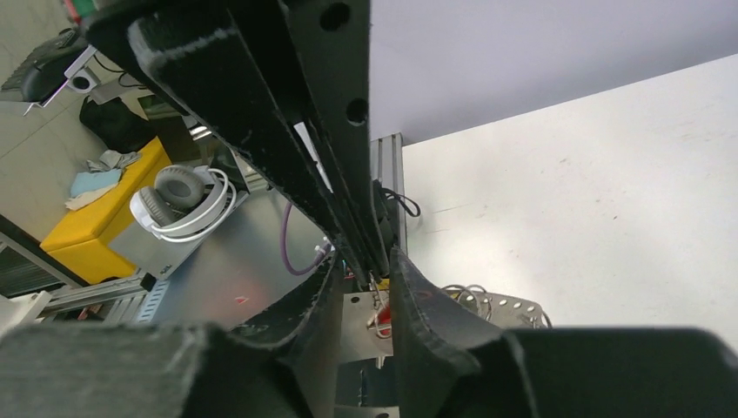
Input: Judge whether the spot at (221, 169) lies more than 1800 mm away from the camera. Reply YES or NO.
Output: NO.
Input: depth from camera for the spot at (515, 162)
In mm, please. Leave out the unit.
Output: 607
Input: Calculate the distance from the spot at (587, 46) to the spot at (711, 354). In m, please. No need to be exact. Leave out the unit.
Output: 0.79
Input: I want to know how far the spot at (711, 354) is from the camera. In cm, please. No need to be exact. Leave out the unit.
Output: 3
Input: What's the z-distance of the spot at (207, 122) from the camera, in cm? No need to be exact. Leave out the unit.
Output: 10
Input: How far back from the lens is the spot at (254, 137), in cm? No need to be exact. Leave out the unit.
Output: 11
